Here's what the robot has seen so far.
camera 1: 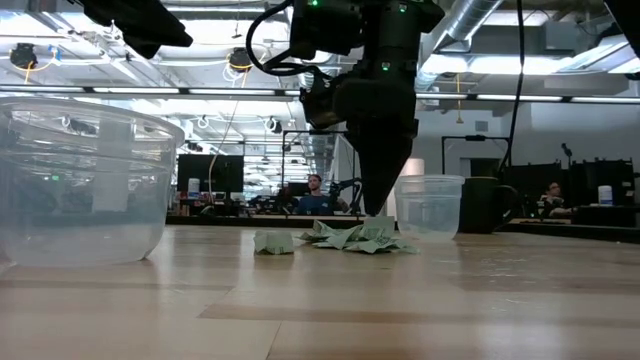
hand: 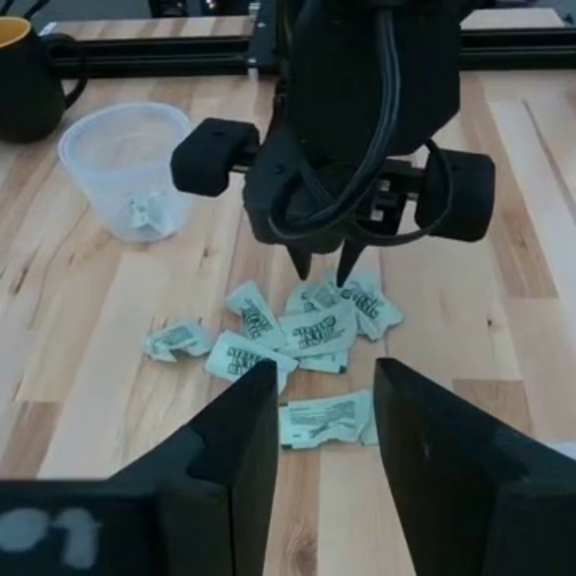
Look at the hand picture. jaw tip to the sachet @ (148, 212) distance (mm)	352
